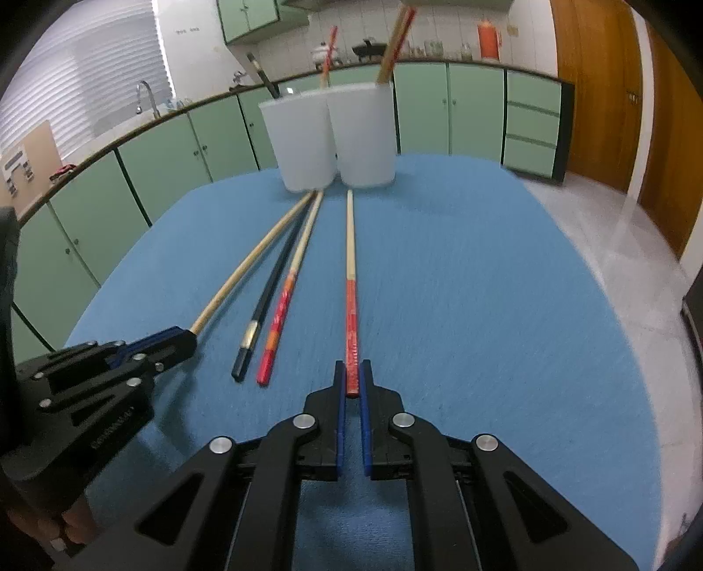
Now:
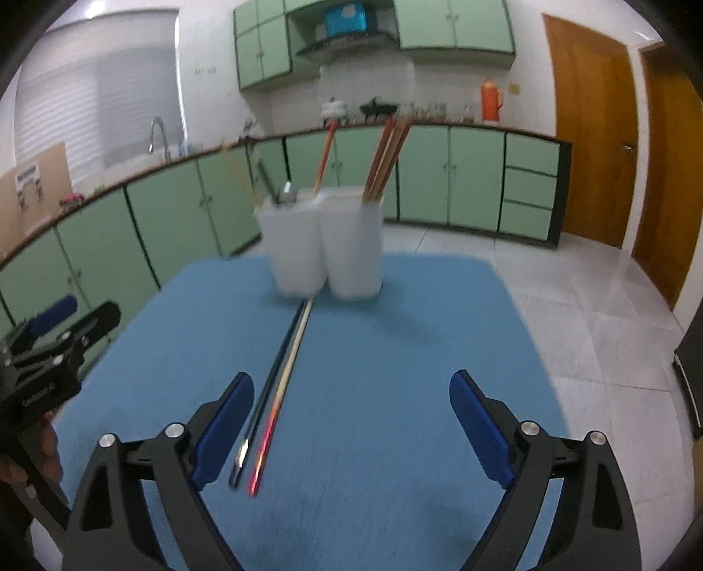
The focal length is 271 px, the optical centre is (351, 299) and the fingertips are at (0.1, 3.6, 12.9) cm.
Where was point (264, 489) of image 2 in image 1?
[278, 376]
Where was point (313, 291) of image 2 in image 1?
[323, 185]
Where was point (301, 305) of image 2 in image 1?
[312, 194]
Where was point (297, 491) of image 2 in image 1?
[321, 372]
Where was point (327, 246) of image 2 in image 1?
[337, 132]
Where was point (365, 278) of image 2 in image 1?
[379, 164]
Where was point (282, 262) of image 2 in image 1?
[288, 155]
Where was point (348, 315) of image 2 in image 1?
[363, 199]
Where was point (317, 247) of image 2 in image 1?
[326, 136]
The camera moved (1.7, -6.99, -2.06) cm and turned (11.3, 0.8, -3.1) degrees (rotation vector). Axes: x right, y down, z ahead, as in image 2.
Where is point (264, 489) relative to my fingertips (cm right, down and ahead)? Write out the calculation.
In image 1: (278, 376)
Lens distortion: too large to triangulate
Estimated depth ≈ 15.3 cm
Right of the camera ≈ -6.3 cm
Down from the camera ≈ 13.8 cm
Offset = (right, down, depth) - fingertips = (-6.3, 13.8, 15.3) - (0.1, 3.6, 12.9) = (-6.4, 10.2, 2.4) cm
Would closing now pinch that exact spot? no
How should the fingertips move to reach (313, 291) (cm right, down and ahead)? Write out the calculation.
In image 1: (323, 185)
Lens distortion: too large to triangulate
Estimated depth ≈ 35.5 cm
Right of the camera = (x - centre x) × depth / focal length = (313 - 351) × 35.5 / 271 = -5.0 cm
Down from the camera = (y - centre y) × depth / focal length = (291 - 299) × 35.5 / 271 = -1.0 cm
Offset = (right, down, depth) - fingertips = (-5.0, -1.0, 35.5) - (0.1, 3.6, 12.9) = (-5.1, -4.6, 22.6) cm
Would closing now pinch that exact spot? no
